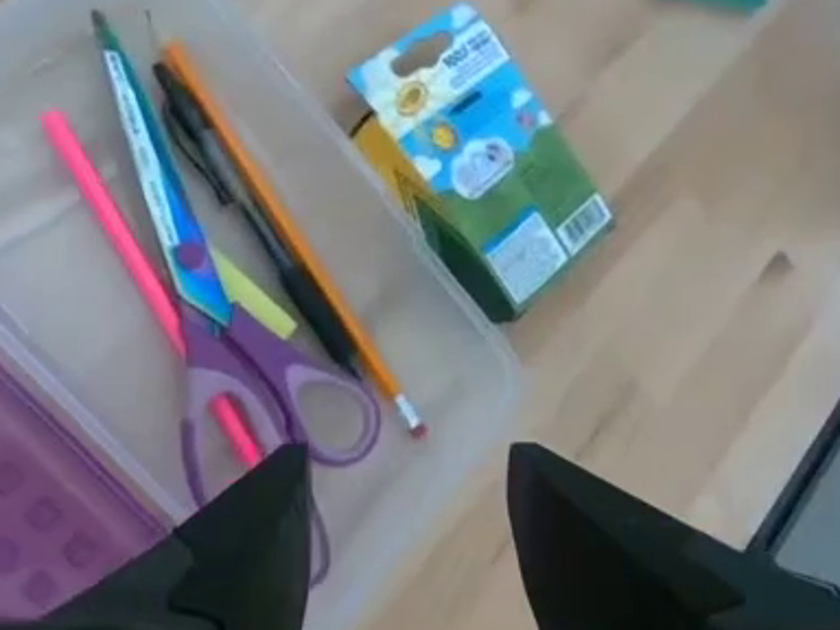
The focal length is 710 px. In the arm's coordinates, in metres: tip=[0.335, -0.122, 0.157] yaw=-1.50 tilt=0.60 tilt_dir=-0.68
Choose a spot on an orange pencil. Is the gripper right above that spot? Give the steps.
Orange pencil: pixel (298, 248)
Spot straight below the gripper: (196, 440)
Gap right in the picture ≈ 0.038 m
Gap up in the picture ≈ 0.071 m
Picture right, in the arm's axes = (cos(yaw), sin(yaw)) = (cos(-1.50), sin(-1.50)) = (0.071, -0.997)
Picture up, in the arm's axes = (-sin(yaw), cos(yaw)) = (0.997, 0.071)
Move = gap right * picture right + gap up * picture up = 0.038 * (0.071, -0.997) + 0.071 * (0.997, 0.071) = (0.073, -0.033) m
Target = tip + move = (0.335, -0.122) + (0.073, -0.033) = (0.408, -0.155) m
Distance to move = sqrt(0.073^2 + (-0.033)^2) = 0.080 m
Lined up (within 0.02 m)? 0.080 >= 0.02, so no
